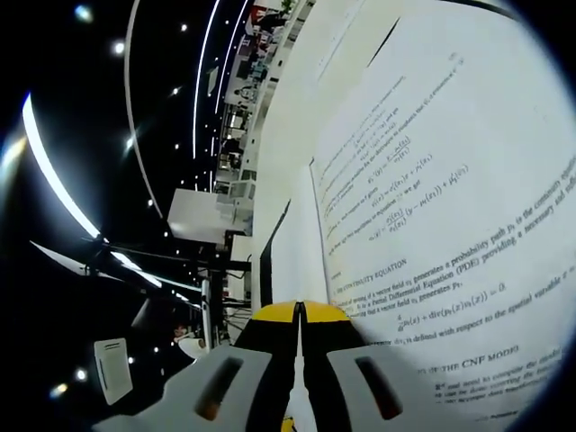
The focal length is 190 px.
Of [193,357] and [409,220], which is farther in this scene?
[193,357]

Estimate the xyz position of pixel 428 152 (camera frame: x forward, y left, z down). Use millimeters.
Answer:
(58, -53, -27)

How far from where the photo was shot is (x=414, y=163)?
0.214 feet

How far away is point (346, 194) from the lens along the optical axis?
4.38 inches

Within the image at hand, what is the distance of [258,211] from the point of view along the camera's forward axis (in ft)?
1.743

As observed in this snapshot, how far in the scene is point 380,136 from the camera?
8.6cm

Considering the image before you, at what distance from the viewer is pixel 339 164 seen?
4.83 inches

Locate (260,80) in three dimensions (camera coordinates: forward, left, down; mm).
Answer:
(4233, 980, -3925)

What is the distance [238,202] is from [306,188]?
3.456m

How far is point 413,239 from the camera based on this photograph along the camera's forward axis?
62 mm

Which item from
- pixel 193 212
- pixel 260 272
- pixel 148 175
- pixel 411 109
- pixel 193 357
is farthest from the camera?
pixel 193 212

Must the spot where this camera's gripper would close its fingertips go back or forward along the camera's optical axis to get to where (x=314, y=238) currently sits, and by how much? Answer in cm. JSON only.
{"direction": "forward", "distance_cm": 2.1}

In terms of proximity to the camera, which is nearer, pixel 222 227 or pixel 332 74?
pixel 332 74

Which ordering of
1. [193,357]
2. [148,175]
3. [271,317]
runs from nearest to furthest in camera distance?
[271,317]
[193,357]
[148,175]

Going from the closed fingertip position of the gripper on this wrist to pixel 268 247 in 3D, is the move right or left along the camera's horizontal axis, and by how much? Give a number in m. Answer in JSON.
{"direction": "left", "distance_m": 0.053}

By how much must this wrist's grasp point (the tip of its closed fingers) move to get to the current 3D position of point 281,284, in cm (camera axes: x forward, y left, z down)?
(11.4, 2.3, 2.4)

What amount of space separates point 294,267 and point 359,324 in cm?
11.7

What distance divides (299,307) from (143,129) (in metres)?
4.046

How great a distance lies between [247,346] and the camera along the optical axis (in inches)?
2.50

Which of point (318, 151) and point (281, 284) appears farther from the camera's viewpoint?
point (281, 284)

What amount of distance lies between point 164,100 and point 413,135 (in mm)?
4537

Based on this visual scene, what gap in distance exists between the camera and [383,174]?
83 mm

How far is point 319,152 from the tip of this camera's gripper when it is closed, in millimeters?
126

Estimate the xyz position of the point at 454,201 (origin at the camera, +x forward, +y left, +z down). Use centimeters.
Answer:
(4.7, -5.4, -0.6)

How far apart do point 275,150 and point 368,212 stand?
37.3 cm

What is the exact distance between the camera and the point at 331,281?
0.368 ft

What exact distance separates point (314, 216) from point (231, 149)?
4.713 meters
